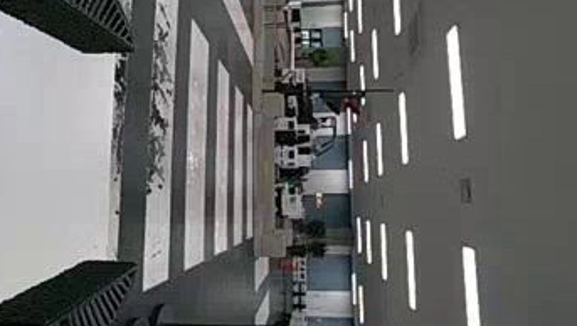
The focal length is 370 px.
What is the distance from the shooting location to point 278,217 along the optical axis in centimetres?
969.4

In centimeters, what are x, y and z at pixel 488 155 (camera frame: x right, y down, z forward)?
(184.1, -7.1, 344.3)

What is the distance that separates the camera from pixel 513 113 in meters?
3.00

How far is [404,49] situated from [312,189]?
8528mm

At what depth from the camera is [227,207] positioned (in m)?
4.57

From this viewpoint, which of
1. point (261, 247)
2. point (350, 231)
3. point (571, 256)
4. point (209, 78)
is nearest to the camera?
point (571, 256)

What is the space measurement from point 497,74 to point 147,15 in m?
2.93

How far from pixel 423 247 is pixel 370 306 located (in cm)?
540.1

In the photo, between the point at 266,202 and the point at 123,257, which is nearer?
the point at 123,257

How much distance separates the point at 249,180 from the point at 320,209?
839.7cm

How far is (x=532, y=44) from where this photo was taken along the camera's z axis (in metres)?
2.75

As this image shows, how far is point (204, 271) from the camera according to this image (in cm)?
357.8

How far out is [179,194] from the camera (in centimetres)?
290.9

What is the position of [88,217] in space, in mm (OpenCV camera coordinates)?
(-302, 83, 536)

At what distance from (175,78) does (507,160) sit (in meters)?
2.83

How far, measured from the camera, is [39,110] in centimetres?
43.8

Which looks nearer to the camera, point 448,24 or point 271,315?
point 448,24

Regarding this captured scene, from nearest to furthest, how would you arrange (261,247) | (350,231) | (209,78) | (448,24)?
(209,78)
(448,24)
(261,247)
(350,231)

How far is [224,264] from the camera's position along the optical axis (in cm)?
434.4

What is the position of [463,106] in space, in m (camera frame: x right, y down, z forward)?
(1.872, -0.607, 3.987)

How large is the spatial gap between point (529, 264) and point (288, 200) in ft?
21.71

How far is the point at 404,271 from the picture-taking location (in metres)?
6.63

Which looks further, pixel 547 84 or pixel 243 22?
pixel 243 22
